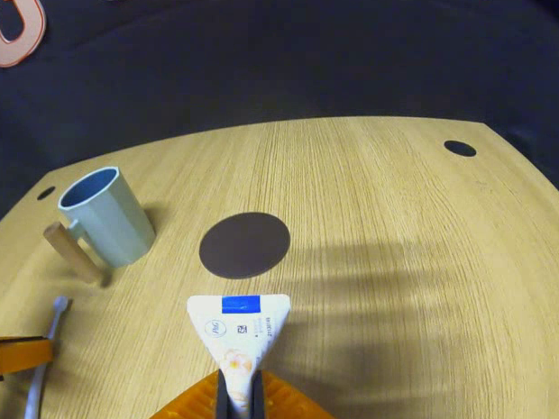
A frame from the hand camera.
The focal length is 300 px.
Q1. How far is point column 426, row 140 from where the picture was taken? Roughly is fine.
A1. approximately 0.40 m

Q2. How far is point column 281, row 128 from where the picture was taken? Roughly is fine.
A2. approximately 0.51 m

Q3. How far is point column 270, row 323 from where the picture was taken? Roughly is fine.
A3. approximately 0.12 m

